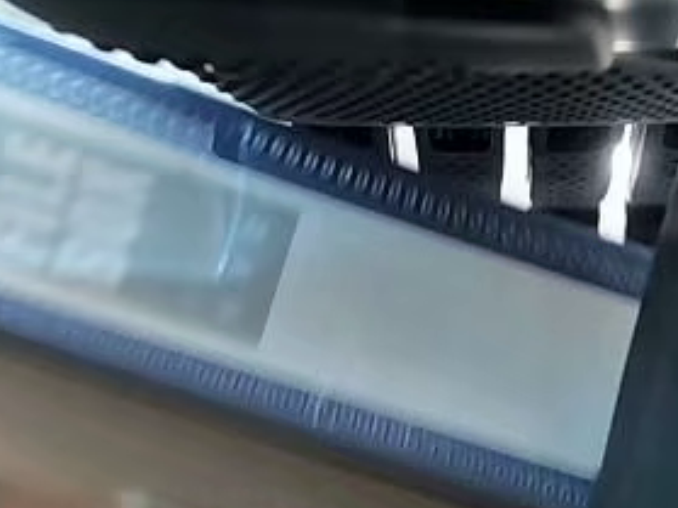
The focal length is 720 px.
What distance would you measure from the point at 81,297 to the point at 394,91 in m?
0.053

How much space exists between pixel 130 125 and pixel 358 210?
3.0 centimetres

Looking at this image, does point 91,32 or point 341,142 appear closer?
point 91,32

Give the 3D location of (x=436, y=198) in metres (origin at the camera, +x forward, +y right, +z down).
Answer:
(0.095, 0.013, -0.007)

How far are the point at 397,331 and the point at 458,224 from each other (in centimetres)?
1.6

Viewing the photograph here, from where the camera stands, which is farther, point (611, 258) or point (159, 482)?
point (159, 482)

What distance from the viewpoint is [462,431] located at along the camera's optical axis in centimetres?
9.6

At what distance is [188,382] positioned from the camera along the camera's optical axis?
10.3cm

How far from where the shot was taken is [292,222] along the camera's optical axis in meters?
0.098

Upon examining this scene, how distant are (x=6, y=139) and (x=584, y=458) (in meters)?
0.085

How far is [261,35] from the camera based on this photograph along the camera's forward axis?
0.192 ft

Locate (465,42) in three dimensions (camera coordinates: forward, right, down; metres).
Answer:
(0.053, 0.009, -0.015)

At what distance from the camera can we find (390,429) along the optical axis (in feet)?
0.322

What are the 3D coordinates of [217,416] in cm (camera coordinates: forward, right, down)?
(10.4, -1.6, 2.2)

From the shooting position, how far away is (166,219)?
0.332 ft

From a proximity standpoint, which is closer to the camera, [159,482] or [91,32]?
[91,32]

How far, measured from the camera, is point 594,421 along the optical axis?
0.092 m

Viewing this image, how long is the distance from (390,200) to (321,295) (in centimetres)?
1.5

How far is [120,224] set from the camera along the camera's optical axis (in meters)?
0.102

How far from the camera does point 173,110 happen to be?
10.1 centimetres

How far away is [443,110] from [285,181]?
28 mm

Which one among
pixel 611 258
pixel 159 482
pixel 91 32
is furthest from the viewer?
pixel 159 482

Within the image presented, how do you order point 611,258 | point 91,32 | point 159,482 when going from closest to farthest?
point 91,32, point 611,258, point 159,482
